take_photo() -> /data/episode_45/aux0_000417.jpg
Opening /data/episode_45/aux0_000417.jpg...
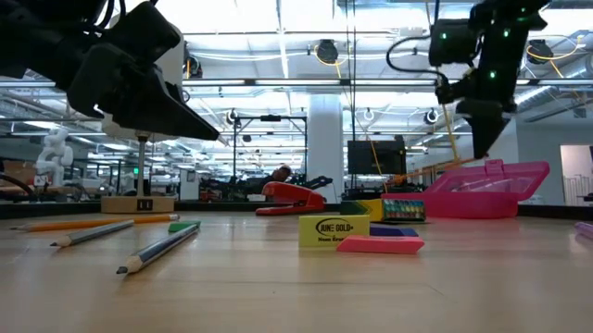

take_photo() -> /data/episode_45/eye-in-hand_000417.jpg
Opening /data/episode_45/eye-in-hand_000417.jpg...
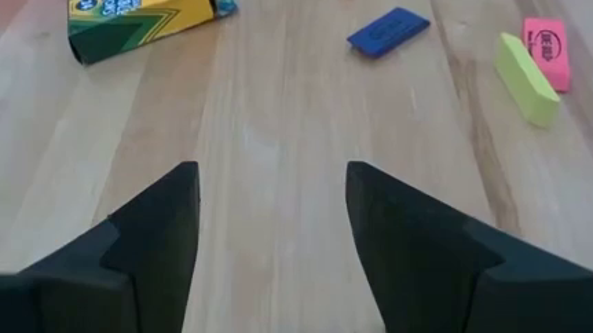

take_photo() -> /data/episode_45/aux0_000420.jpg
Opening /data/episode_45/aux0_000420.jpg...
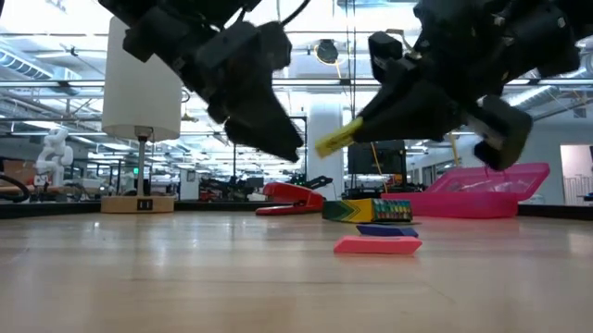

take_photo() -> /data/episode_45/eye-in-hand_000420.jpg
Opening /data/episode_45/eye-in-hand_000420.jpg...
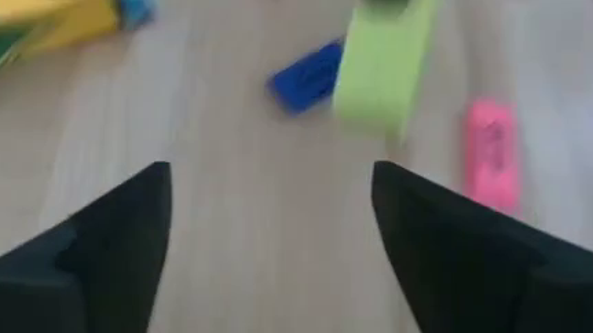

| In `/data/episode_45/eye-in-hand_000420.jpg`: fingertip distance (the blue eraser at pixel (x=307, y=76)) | 10 cm. |
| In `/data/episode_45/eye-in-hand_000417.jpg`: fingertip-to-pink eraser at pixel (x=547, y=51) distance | 20 cm. |
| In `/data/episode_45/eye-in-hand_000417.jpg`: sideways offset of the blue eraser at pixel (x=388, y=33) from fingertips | Right by 8 cm. |
